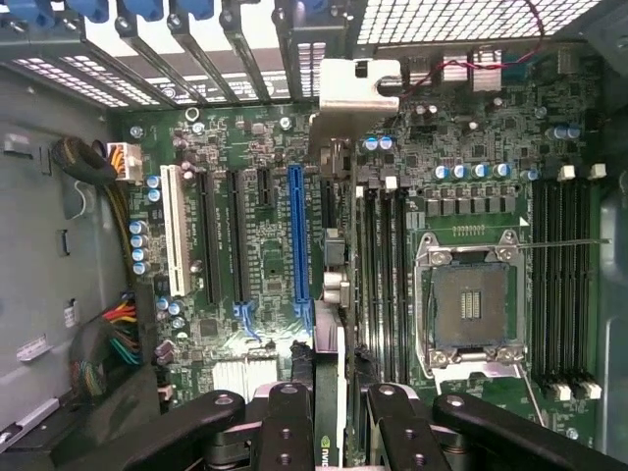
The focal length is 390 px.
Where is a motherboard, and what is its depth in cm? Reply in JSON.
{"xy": [476, 191], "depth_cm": 26.0}
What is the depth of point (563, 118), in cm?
25.7
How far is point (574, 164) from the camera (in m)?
0.255
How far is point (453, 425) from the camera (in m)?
0.094
